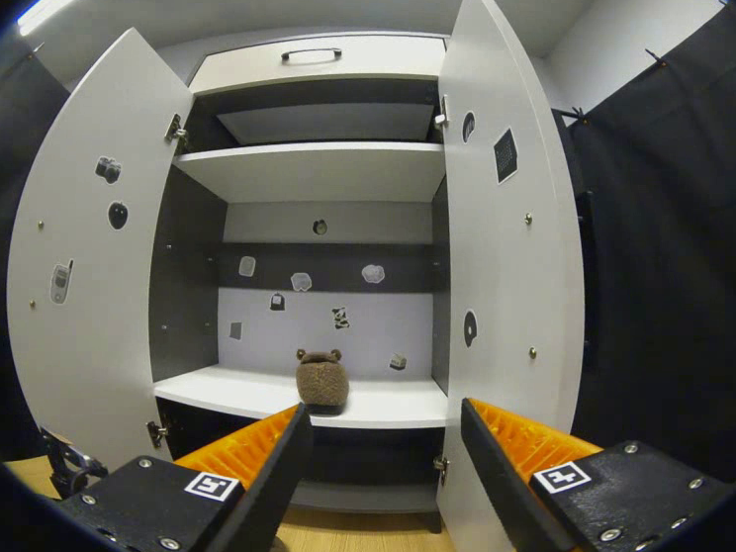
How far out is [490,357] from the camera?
27.2 centimetres

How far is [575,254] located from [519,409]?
134 mm

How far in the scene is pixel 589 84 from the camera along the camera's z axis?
4.629 feet

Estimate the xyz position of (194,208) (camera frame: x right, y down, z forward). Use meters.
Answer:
(-0.379, -0.160, 0.601)

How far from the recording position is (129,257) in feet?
1.276

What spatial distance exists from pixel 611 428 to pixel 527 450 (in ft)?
3.541

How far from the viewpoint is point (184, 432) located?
0.491 meters

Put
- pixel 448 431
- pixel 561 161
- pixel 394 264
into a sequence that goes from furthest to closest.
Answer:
1. pixel 394 264
2. pixel 448 431
3. pixel 561 161

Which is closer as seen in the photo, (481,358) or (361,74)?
(481,358)

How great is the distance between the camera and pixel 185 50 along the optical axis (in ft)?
5.323

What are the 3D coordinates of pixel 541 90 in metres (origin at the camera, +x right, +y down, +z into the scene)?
(0.132, -0.159, 0.176)

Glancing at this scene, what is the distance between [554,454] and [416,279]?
26.71 inches

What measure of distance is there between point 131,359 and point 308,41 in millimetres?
797

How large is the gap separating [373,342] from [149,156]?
649mm

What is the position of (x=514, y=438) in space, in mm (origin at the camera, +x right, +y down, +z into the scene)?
(61, 79, 107)

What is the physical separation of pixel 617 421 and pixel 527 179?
1.061 metres

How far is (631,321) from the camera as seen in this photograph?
74.9 centimetres

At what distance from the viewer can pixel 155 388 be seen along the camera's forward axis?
431mm

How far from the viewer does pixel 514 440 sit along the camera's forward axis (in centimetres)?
10.6

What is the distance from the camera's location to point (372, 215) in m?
0.778

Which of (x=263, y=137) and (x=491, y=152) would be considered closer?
(x=491, y=152)

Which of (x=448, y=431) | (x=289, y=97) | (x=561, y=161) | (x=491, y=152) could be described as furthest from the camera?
(x=289, y=97)

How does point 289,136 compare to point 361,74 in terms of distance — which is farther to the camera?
point 289,136
